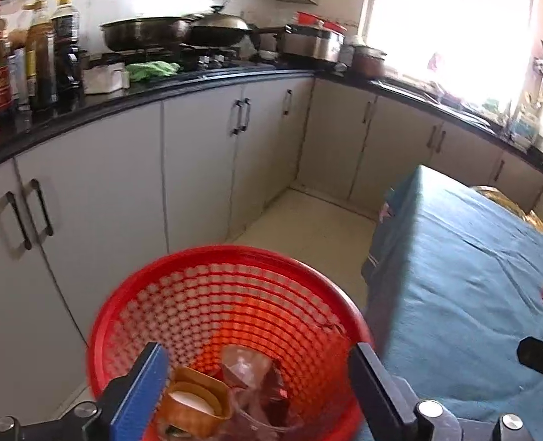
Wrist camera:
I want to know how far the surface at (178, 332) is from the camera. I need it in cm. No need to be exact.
29cm from the camera.
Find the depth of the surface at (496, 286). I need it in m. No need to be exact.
The surface at (496, 286) sits about 0.31m away.
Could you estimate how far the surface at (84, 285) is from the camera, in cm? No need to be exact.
The camera is 63cm from the surface at (84, 285).
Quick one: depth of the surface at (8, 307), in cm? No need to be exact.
It's about 42cm away.
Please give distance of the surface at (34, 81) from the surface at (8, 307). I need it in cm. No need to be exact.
~45cm
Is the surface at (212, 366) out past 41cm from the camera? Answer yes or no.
no
